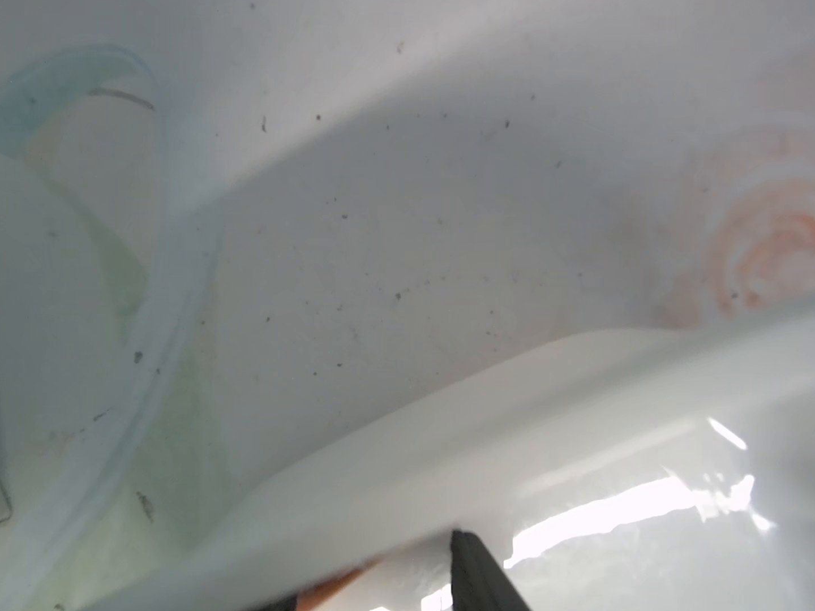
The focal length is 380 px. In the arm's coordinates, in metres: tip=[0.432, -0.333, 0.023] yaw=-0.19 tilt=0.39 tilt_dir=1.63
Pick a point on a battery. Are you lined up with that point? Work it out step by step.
Battery: at (337, 584)
Going straight down, the gripper lands at: (376, 537)
Gap right in the image ≈ -0.010 m
Gap up in the image ≈ -0.012 m
Image right, in the arm's axes = (cos(yaw), sin(yaw)) = (cos(-0.19), sin(-0.19)) = (0.982, -0.189)
Image up, in the arm's axes = (-sin(yaw), cos(yaw)) = (0.189, 0.982)
Move = gap right × image right + gap up × image up = -0.010 × (0.982, -0.189) + (-0.012) × (0.189, 0.982) = (-0.012, -0.010) m
New position = tip + move = (0.432, -0.333) + (-0.012, -0.010) = (0.420, -0.343) m
Length of the move = √((-0.012)² + (-0.010)²) = 0.016 m
Lined up (within 0.02 m)? 0.016 < 0.02, so yes
